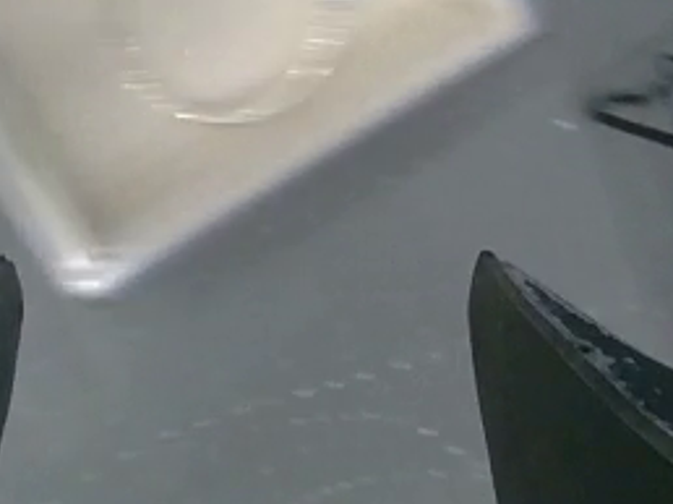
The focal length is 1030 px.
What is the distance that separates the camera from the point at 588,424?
102 millimetres

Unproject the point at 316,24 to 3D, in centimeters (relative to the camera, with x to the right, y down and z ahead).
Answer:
(-0.6, -6.7, 29.7)

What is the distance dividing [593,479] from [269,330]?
0.27m

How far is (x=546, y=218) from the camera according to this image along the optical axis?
40.4 cm

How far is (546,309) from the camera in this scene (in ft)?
0.41

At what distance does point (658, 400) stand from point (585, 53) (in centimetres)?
31.6

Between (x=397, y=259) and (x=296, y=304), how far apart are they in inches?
1.65

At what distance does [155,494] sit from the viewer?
0.37 m

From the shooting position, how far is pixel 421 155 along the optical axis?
1.234ft

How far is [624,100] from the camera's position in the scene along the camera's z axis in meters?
0.41

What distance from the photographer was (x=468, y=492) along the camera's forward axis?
1.383 feet

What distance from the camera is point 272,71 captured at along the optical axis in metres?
0.30

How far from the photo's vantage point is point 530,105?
1.275 ft

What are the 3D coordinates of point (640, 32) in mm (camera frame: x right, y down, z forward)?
(118, -86, 399)

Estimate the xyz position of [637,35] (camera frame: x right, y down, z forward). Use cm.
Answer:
(11.7, -8.5, 39.9)

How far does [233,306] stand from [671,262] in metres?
0.19
